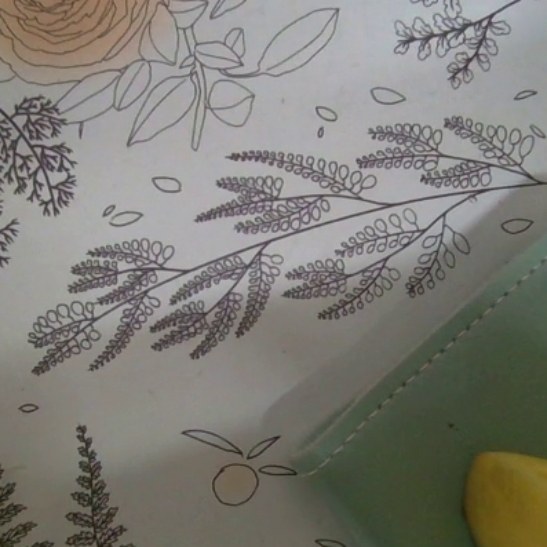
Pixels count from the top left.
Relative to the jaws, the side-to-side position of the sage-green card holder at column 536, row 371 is 5 centimetres to the right.
